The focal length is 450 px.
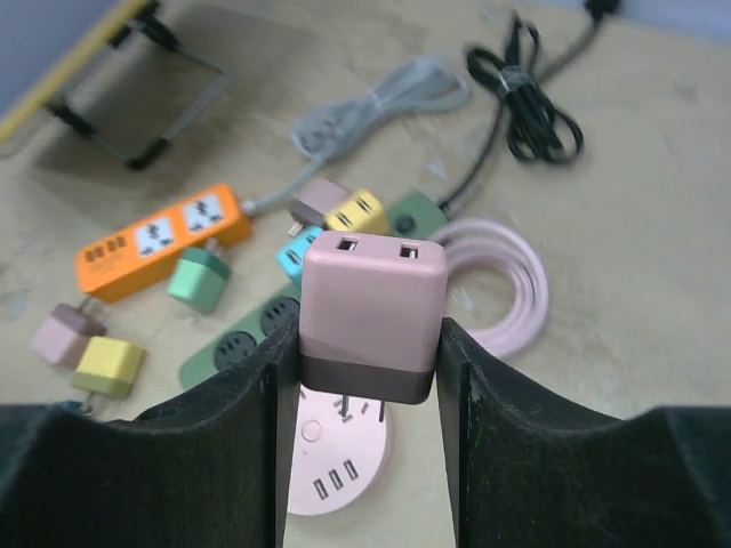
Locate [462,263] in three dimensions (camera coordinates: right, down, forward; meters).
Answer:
(0.072, -0.014, 0.364)

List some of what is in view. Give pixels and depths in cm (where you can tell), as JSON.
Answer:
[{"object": "plug", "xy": [374, 299], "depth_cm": 12.0}, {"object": "grey cable", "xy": [377, 102]}]

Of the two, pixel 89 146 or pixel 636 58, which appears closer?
pixel 636 58

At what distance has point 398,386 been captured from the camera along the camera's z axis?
0.129 meters

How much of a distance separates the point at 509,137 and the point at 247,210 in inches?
9.78

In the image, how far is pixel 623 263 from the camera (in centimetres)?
35.6

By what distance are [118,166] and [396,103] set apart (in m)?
0.314

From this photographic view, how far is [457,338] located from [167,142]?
473 millimetres

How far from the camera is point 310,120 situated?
41.8 centimetres

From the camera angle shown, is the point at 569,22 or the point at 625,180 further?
the point at 569,22

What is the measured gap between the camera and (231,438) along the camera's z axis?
0.230 ft

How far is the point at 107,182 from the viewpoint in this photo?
48.5 centimetres

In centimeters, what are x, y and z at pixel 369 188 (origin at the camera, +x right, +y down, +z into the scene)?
(-0.3, -8.6, 42.4)

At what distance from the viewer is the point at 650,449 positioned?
1.52 inches

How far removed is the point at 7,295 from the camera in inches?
17.64

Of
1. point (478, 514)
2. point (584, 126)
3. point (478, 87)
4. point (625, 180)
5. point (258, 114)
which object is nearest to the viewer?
point (478, 514)

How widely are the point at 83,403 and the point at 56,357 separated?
0.047 m

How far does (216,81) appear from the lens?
517mm
